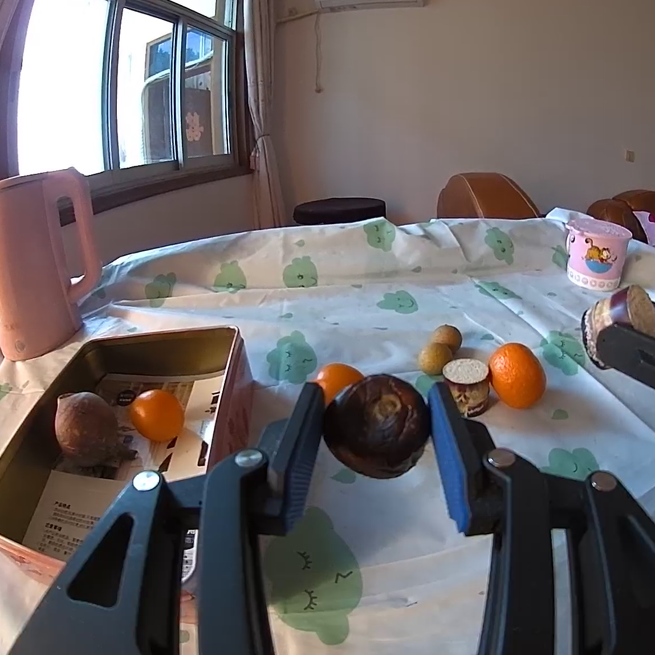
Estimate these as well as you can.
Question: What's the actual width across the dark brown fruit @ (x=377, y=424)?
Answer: About 1.4 in.

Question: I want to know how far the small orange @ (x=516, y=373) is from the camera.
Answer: About 8.2 in.

